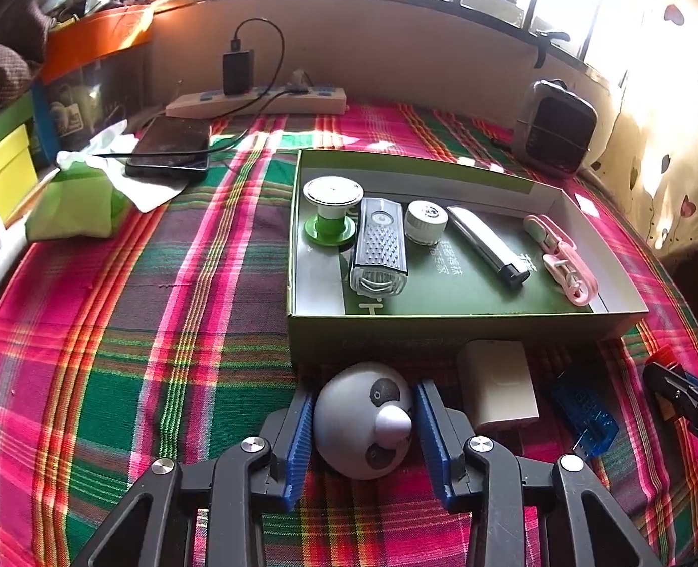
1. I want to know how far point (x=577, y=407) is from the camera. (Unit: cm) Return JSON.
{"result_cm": 11.8}
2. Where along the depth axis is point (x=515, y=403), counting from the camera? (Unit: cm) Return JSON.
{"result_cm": 11.1}
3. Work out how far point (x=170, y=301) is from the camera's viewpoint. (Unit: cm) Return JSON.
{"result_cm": 15.0}
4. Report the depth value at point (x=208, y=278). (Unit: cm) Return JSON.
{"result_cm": 16.3}
